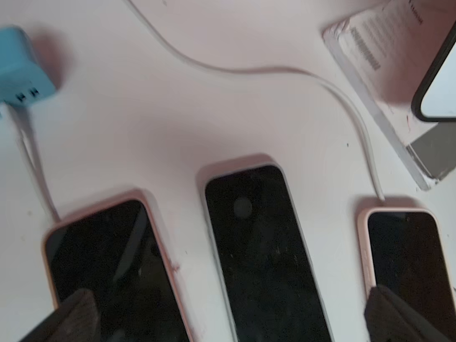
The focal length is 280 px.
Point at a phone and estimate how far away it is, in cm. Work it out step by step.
Pixel: (280, 326)
Opposite edges: (223, 287), (311, 265)
Span in pixels = √((311 - 223)² + (287 - 265)²) = 91 px
Actual span ≈ 7.2 cm
Depth = focal length · actual span / span in pixels = 280 · 7.2 / 91 = 22.2 cm
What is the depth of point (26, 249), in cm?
19.9
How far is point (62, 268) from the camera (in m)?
0.189
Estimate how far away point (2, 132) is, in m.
0.219
